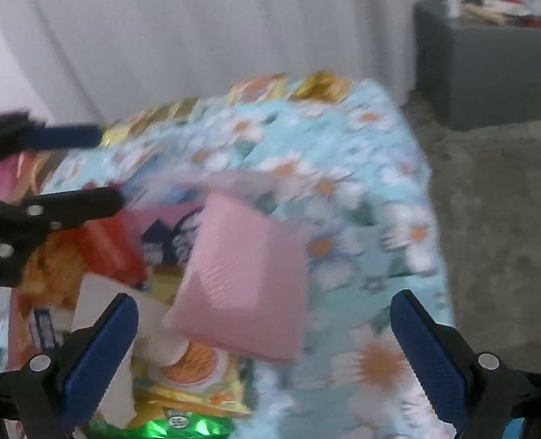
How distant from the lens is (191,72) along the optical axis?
3.404 ft

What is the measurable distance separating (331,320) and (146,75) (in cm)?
115.7

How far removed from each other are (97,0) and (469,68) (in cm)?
126.7

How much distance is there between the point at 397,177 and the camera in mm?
266

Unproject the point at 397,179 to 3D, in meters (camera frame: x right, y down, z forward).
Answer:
(0.113, -0.035, 0.265)

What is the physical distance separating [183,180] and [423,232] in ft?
0.767

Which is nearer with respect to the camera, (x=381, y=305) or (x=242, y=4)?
(x=381, y=305)

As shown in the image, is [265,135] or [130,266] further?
[265,135]

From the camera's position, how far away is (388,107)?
0.343 metres

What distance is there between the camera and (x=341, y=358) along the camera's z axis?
174 millimetres

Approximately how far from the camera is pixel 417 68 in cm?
100.9

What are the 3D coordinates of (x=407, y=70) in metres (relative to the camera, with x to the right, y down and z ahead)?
(0.514, -0.549, 1.000)

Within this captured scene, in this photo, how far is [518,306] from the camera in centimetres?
53.7

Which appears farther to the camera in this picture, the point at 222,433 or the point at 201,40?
the point at 201,40

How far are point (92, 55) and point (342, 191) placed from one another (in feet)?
3.882

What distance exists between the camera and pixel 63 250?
20.2 cm

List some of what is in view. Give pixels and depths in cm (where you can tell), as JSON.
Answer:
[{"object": "green foil bag", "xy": [165, 429], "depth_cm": 15.1}, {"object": "pink packet", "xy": [247, 284]}]

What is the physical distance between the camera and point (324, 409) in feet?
0.510
